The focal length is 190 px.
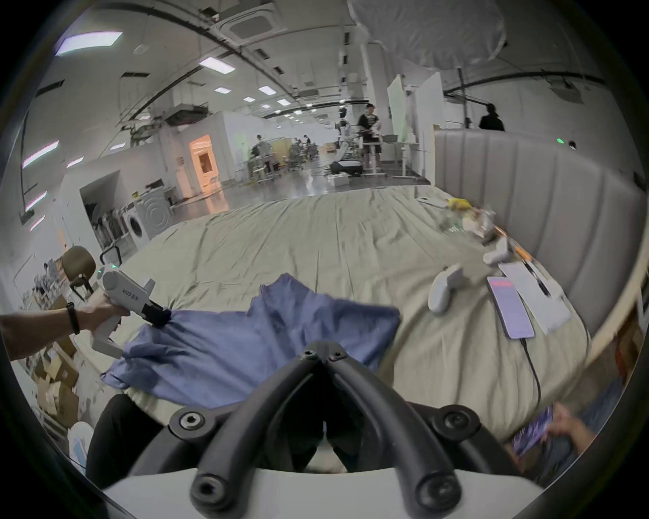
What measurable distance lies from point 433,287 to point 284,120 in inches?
312.21

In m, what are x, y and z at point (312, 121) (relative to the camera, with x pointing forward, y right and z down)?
(5.983, -0.474, -5.157)

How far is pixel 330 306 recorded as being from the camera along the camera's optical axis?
0.329m

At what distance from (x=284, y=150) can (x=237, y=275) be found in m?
6.716

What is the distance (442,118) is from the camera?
1.724 metres

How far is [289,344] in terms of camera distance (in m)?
0.300

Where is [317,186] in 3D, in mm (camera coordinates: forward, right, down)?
(3671, -146, -1470)

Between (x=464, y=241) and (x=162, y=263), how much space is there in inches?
44.72

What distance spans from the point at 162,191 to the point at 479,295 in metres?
3.402

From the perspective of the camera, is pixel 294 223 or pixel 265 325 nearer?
pixel 265 325

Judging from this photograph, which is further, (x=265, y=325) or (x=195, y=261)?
(x=195, y=261)

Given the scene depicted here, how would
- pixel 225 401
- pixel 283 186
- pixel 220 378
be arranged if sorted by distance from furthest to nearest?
pixel 283 186 → pixel 220 378 → pixel 225 401

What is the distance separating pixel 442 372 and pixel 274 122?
26.697 feet

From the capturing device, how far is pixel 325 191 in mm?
3164

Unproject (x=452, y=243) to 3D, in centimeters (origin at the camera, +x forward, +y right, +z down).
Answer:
(48.0, 37.1, -4.7)

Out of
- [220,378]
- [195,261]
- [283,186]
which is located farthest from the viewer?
[283,186]

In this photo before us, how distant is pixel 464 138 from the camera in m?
0.573

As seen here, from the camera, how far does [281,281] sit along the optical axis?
44.0 centimetres

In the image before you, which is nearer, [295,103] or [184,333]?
[184,333]

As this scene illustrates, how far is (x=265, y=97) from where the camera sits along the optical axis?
537.4 cm

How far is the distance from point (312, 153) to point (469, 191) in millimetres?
6595

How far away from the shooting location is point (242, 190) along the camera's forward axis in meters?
4.919

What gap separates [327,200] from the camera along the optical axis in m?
0.961
